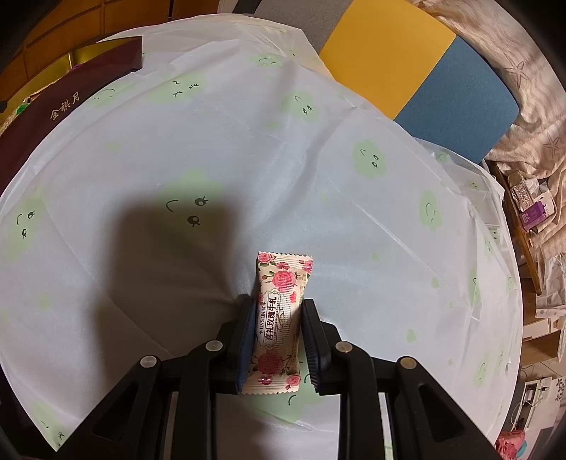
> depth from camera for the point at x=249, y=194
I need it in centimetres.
14.3cm.
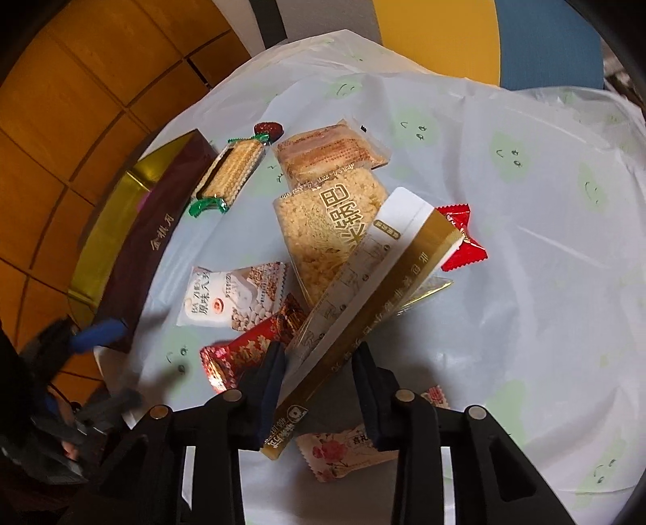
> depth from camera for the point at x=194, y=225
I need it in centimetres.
23.6cm.
